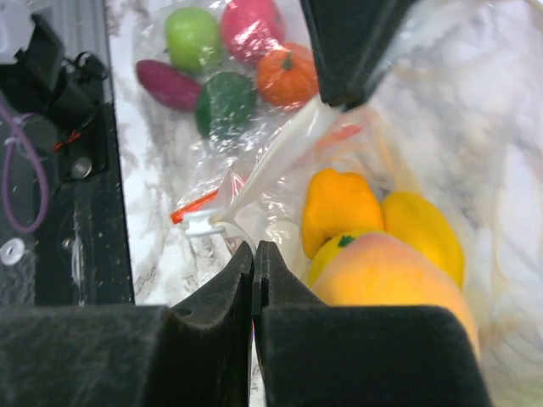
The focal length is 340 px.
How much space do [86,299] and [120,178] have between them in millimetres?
155

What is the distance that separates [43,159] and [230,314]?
506 mm

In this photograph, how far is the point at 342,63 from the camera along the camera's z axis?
116 mm

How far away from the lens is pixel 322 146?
391mm

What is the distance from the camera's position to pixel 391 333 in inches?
1.29

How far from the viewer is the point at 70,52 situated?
0.522 metres

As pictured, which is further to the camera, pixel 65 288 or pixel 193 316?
pixel 65 288

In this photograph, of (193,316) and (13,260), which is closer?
(193,316)

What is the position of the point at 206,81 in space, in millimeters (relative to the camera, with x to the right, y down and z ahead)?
(-77, -143, 385)

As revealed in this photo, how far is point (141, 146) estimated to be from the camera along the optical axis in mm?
442

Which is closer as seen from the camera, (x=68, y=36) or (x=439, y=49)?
(x=439, y=49)

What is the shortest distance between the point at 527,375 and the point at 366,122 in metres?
0.290

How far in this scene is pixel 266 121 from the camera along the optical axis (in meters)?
0.414

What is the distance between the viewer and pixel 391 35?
111 mm

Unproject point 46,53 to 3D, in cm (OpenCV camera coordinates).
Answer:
(-25.1, -16.7, 36.5)

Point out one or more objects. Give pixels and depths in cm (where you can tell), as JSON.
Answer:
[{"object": "yellow pepper", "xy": [338, 203]}, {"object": "orange-peach fruit", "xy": [394, 285]}, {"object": "zip-top bag", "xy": [475, 128], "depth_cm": 36.7}]

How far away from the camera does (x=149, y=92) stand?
42.1 cm

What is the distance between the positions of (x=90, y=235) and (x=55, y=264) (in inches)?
2.13
